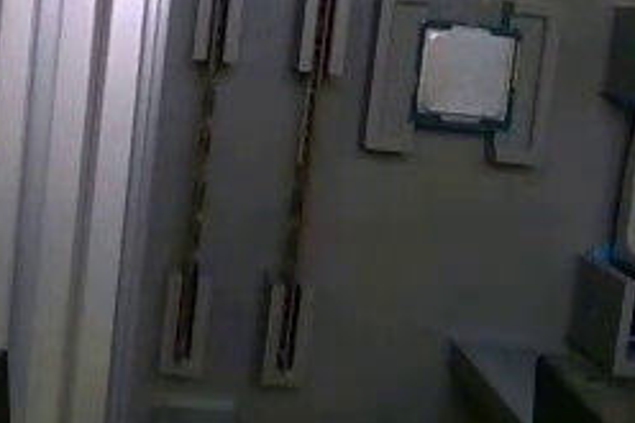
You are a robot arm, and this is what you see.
<question>With image rows numbered from the top starting at zero, is the row number of the processor chip @ 467,78 larger than that of the ram?</question>
<answer>no</answer>
<question>A gripper sweeps horizontally across the image from the left edge to the right edge. Which does it pass first, the ram or the processor chip @ 467,78?</question>
<answer>the ram</answer>
<question>Would a left-to-right scan of this photo reach the processor chip @ 467,78 before the ram?</question>
<answer>no</answer>
